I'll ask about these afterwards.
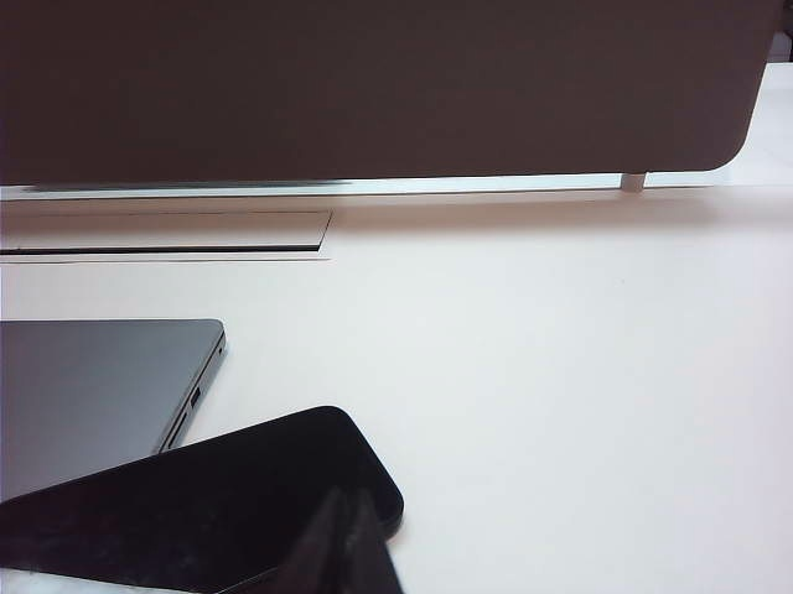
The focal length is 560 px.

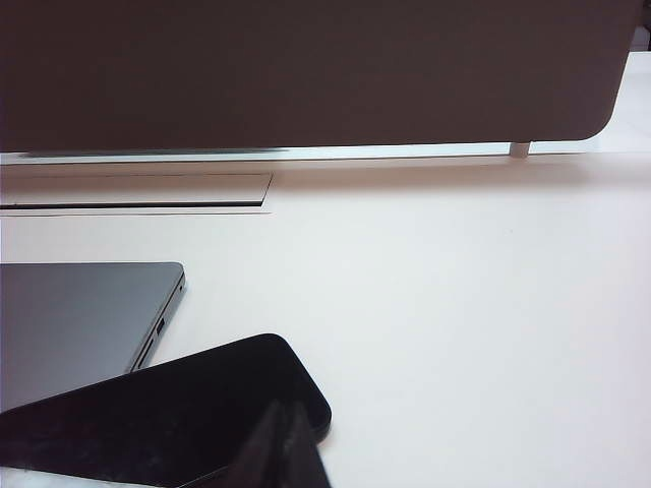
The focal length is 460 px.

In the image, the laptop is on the left.
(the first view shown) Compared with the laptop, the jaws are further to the right in the image.
